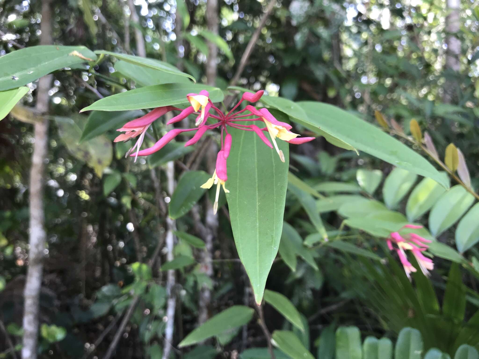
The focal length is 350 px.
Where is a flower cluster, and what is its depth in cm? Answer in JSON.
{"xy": [221, 123], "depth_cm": 20.3}
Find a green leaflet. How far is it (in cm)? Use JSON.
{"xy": [256, 204], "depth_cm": 18.6}
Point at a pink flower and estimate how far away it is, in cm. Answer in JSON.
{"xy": [413, 247], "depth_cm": 31.7}
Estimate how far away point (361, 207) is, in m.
0.418
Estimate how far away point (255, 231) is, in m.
0.177
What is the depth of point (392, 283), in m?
0.412
